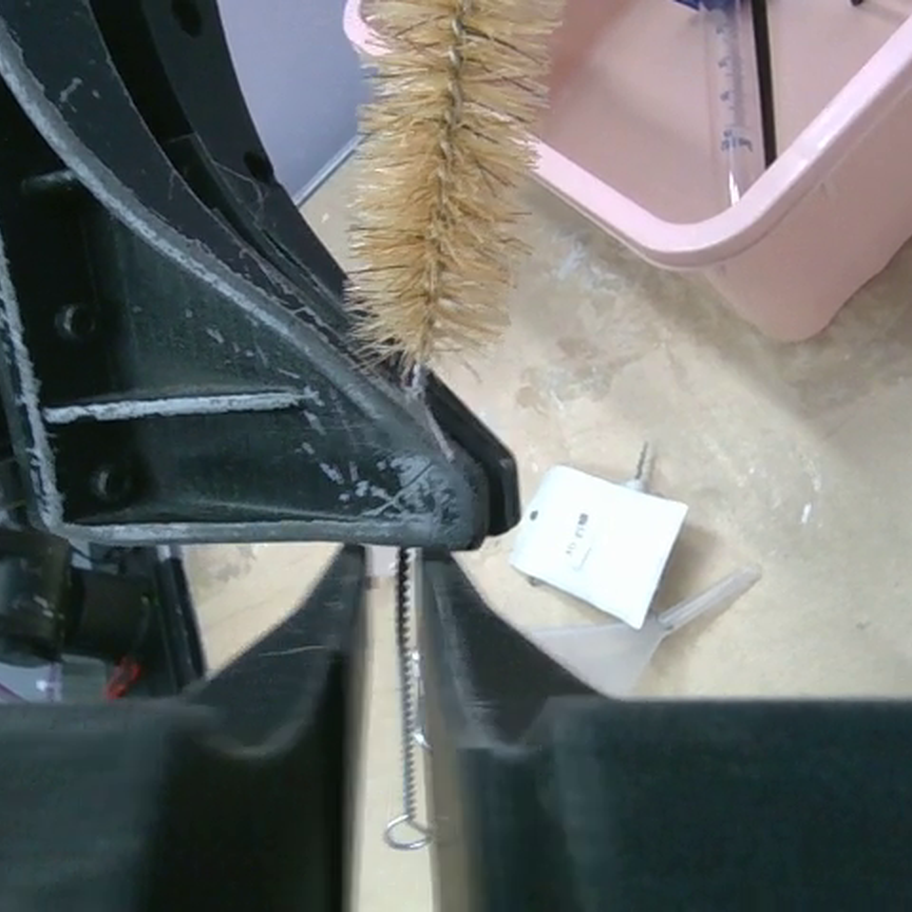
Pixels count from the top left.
gripper has to go right for the pink bin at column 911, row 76?
Answer:
Yes.
How far ahead of the fingertips, in the direction they point, is the thin brush at column 462, row 65?
Answer:
~0.029 meters.
In the left-right direction, how far is the thin brush at column 462, row 65 from the fingers?
Answer:
Right 0.010 meters.
how far in front of the tool tip is the pink bin, along the approach
Answer:
~0.168 meters.
